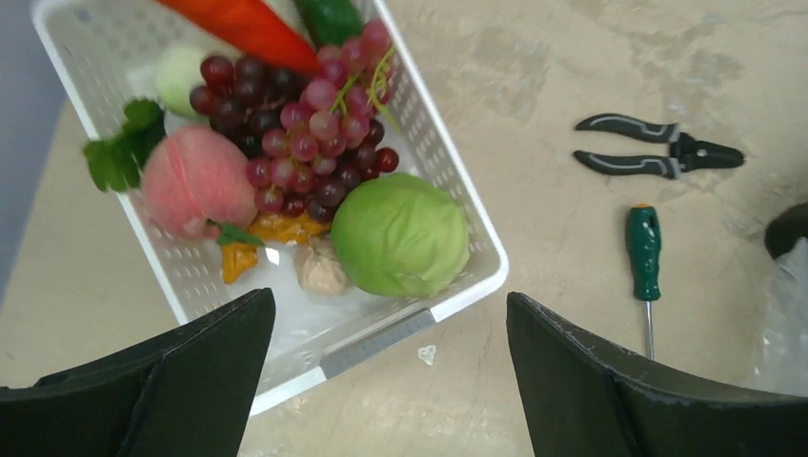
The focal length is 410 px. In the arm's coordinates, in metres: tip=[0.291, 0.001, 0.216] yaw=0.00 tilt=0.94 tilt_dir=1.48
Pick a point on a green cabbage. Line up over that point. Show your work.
Green cabbage: at (400, 233)
Spot straight below the gripper: (373, 285)
Offset right in the image ≈ 0.016 m
Offset up in the image ≈ 0.034 m
Image right, in the arm's axes = (cos(yaw), sin(yaw)) = (cos(0.00), sin(0.00)) = (1.000, 0.000)
Image up, in the arm's axes = (-sin(yaw), cos(yaw)) = (0.000, 1.000)
Move = offset right × image right + offset up × image up = 0.016 × (1.000, 0.000) + 0.034 × (0.000, 1.000) = (0.016, 0.034) m
Goal = tip + move = (0.291, 0.001) + (0.016, 0.034) = (0.307, 0.035) m
Length of the move = √(0.016² + 0.034²) = 0.038 m
Lined up to begin with (within 0.02 m)? 0.038 ≥ 0.02, so no
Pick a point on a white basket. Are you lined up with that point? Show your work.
White basket: at (372, 337)
Spot straight below the gripper: (373, 285)
Offset right in the image ≈ 0.001 m
Offset up in the image ≈ -0.034 m
Image right, in the arm's axes = (cos(yaw), sin(yaw)) = (cos(0.00), sin(0.00)) = (1.000, 0.000)
Image up, in the arm's axes = (-sin(yaw), cos(yaw)) = (0.000, 1.000)
Move = offset right × image right + offset up × image up = 0.001 × (1.000, 0.000) + (-0.034) × (0.000, 1.000) = (0.001, -0.034) m
Goal = tip + move = (0.291, 0.001) + (0.001, -0.034) = (0.292, -0.033) m
Length of the move = √(0.001² + (-0.034)²) = 0.034 m
Lined up (within 0.02 m)? 0.034 ≥ 0.02, so no
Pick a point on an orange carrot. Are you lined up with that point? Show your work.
Orange carrot: at (248, 23)
Spot straight below the gripper: (373, 285)
Offset right in the image ≈ -0.082 m
Offset up in the image ≈ 0.165 m
Image right, in the arm's axes = (cos(yaw), sin(yaw)) = (cos(0.00), sin(0.00)) = (1.000, 0.000)
Image up, in the arm's axes = (-sin(yaw), cos(yaw)) = (0.000, 1.000)
Move = offset right × image right + offset up × image up = -0.082 × (1.000, 0.000) + 0.165 × (0.000, 1.000) = (-0.082, 0.165) m
Goal = tip + move = (0.291, 0.001) + (-0.082, 0.165) = (0.209, 0.166) m
Length of the move = √((-0.082)² + 0.165²) = 0.184 m
Lined up (within 0.02 m)? 0.184 ≥ 0.02, so no
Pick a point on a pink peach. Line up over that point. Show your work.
Pink peach: at (191, 182)
Spot straight below the gripper: (373, 285)
Offset right in the image ≈ -0.113 m
Offset up in the image ≈ 0.063 m
Image right, in the arm's axes = (cos(yaw), sin(yaw)) = (cos(0.00), sin(0.00)) = (1.000, 0.000)
Image up, in the arm's axes = (-sin(yaw), cos(yaw)) = (0.000, 1.000)
Move = offset right × image right + offset up × image up = -0.113 × (1.000, 0.000) + 0.063 × (0.000, 1.000) = (-0.113, 0.063) m
Goal = tip + move = (0.291, 0.001) + (-0.113, 0.063) = (0.178, 0.064) m
Length of the move = √((-0.113)² + 0.063²) = 0.129 m
Lined up to begin with (within 0.02 m)? 0.129 ≥ 0.02, so no
